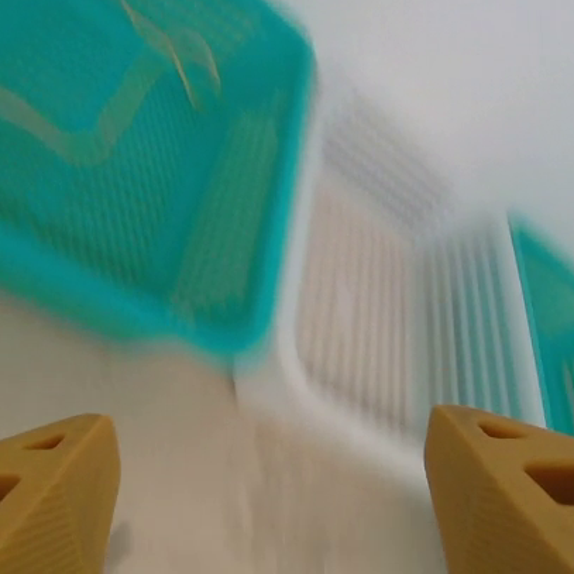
From the wrist camera view, how far is the teal basket located at (62, 105) from the fingertips? I need it in cm. Leave out the unit. 37.8
